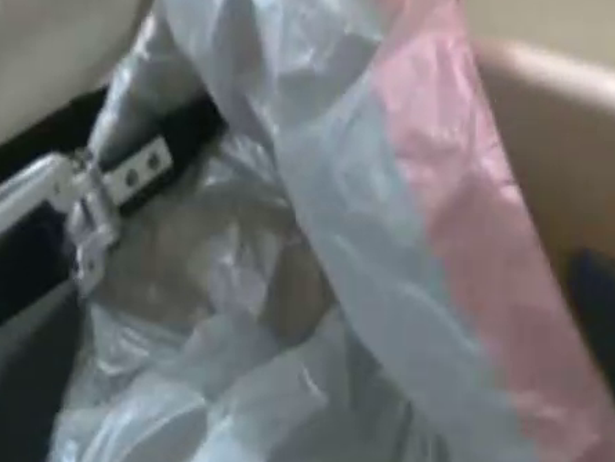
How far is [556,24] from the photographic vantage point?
311 millimetres

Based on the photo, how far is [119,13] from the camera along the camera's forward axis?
22.54 inches

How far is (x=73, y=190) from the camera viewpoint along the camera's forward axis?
24.4 centimetres

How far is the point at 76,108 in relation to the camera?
0.561 metres

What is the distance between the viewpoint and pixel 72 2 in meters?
0.543

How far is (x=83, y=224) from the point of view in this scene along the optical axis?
0.797 ft

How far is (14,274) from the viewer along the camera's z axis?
0.771 ft

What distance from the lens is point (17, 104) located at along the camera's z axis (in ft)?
1.715
